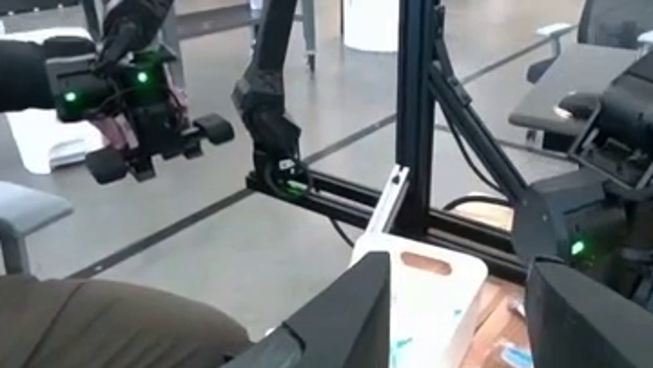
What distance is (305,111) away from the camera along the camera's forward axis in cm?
357.3

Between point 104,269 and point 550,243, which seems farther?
point 104,269

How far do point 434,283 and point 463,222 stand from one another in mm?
172

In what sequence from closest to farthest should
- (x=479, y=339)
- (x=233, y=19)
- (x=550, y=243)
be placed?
(x=550, y=243), (x=479, y=339), (x=233, y=19)

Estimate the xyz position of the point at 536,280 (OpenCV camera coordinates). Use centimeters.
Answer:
(3.5, 1.6, 9.5)

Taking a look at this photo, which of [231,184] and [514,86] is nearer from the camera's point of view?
[231,184]

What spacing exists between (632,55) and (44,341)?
48.94 inches

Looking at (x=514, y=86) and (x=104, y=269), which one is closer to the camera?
(x=104, y=269)

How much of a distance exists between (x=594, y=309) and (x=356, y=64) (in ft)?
14.58

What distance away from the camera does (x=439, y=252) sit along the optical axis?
593 mm

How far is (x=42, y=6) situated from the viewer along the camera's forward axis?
3779 millimetres

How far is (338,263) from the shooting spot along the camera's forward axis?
217.0 cm

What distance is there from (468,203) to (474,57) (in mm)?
3591

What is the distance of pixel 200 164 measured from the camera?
9.756 feet

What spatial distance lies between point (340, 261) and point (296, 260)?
161 mm

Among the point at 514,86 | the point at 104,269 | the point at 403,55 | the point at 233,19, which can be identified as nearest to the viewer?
the point at 403,55

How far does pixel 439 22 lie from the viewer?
2.003ft

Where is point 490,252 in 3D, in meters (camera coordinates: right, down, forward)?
(0.197, 0.083, 0.688)

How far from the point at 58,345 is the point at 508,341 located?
1.789 ft

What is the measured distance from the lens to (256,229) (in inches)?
95.16

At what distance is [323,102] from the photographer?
369.9 cm

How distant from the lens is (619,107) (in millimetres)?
395

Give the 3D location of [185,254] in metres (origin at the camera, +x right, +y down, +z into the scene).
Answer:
(-0.511, 0.262, 2.278)
